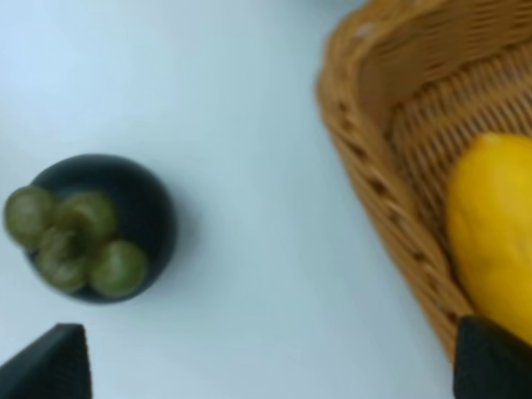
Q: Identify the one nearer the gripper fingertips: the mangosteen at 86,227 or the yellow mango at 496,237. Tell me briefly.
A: The mangosteen is nearest.
